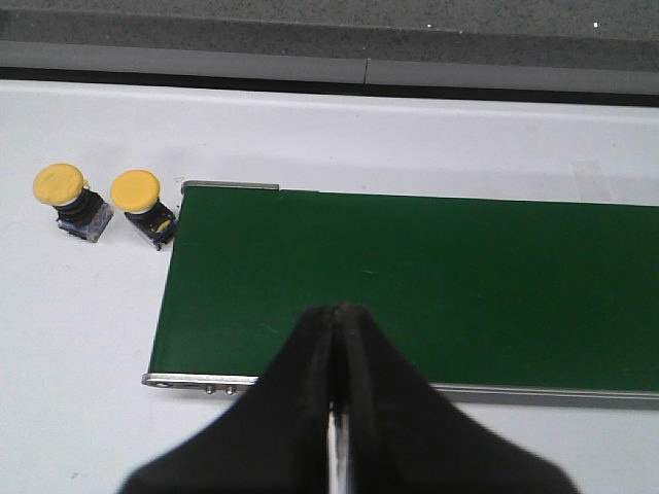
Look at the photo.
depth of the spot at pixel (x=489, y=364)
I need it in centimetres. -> 35.0 cm
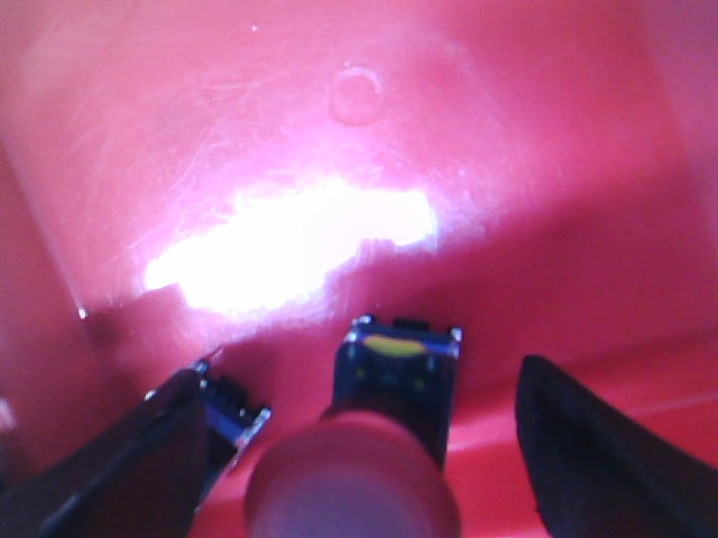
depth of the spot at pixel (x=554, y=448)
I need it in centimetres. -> 9.7 cm
